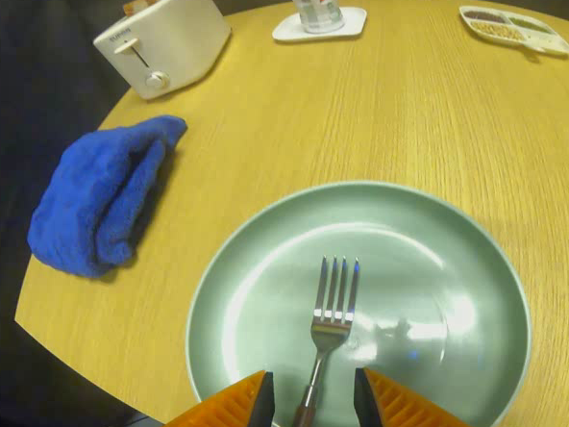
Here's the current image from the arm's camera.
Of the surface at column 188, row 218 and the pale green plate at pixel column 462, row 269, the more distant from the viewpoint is the surface at column 188, row 218.
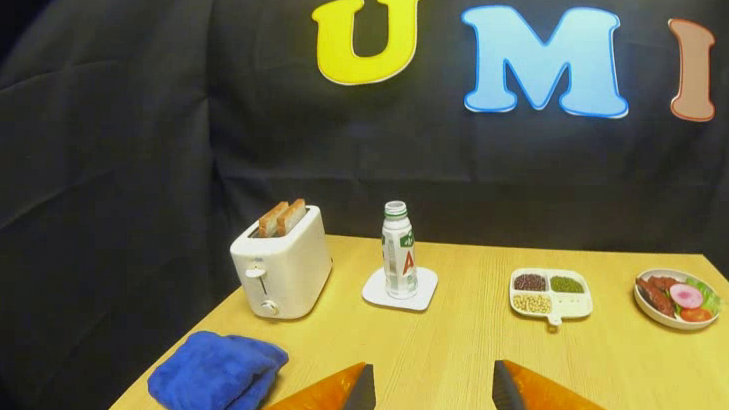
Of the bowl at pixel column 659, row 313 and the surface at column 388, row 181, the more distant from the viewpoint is the surface at column 388, row 181.
